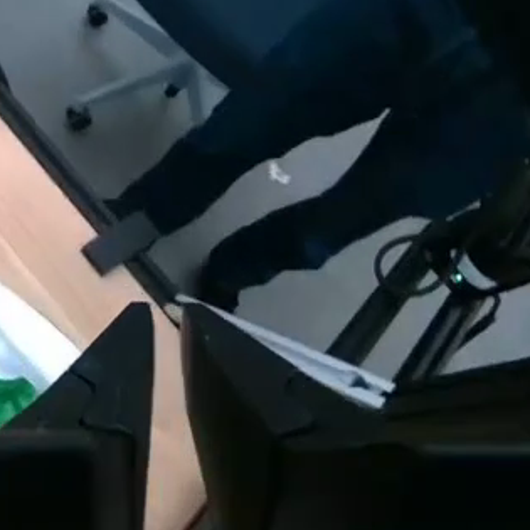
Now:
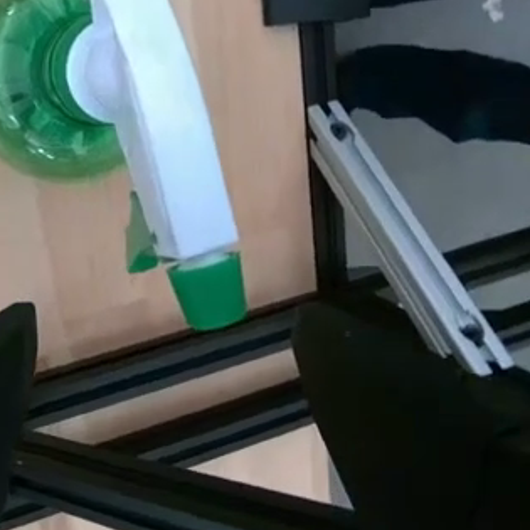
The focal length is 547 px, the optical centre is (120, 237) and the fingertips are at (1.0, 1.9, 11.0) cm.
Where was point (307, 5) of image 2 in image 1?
[120, 250]
